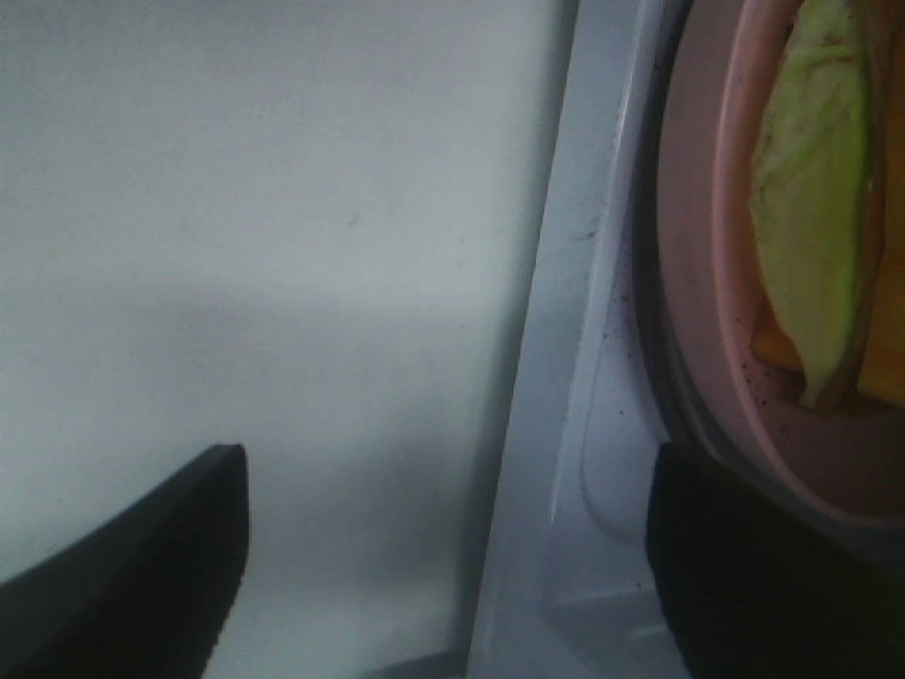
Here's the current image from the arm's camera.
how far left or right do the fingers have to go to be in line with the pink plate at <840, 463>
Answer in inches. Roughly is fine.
Right by 5 inches.
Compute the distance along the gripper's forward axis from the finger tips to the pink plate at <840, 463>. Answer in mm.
75 millimeters.
